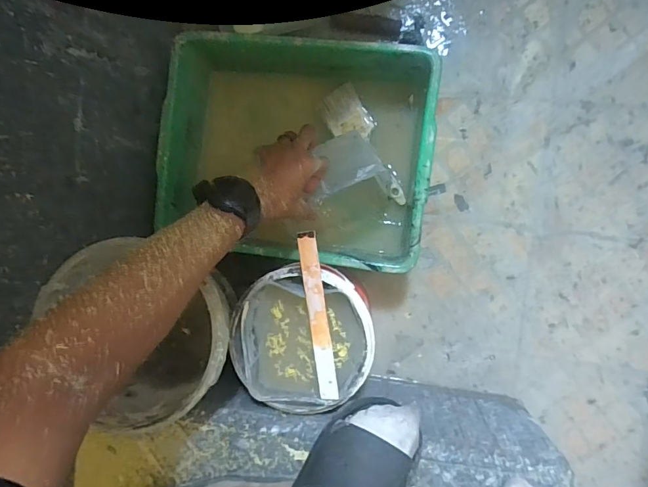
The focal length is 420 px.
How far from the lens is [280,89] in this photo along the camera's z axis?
69.2 centimetres

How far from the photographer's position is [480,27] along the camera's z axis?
2.200 feet

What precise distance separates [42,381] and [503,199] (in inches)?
25.39

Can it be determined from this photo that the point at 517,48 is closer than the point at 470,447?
No

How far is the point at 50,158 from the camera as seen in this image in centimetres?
48.5

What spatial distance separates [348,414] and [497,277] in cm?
34.8

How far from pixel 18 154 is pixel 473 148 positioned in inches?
24.15

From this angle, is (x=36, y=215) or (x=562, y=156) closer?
(x=36, y=215)

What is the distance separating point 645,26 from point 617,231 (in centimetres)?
31.0

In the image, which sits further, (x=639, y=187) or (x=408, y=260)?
(x=639, y=187)

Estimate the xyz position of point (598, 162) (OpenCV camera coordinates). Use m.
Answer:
(0.428, -0.126, 0.652)

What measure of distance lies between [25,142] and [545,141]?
0.70 metres

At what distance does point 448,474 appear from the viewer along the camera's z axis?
1.650 ft

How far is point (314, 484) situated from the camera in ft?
1.45

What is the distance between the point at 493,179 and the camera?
2.227 feet

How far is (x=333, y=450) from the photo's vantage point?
17.96 inches

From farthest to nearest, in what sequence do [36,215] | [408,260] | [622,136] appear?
[622,136] > [408,260] > [36,215]

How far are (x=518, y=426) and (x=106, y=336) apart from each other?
1.770 feet

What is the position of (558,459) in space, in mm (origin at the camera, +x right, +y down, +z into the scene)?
(281, 258, 500)

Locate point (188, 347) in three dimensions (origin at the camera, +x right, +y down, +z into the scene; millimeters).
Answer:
(-202, 155, 628)

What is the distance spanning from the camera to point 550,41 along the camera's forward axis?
2.148 feet

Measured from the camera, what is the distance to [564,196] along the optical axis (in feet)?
2.17

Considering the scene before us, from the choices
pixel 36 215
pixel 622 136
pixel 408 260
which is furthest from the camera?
pixel 622 136
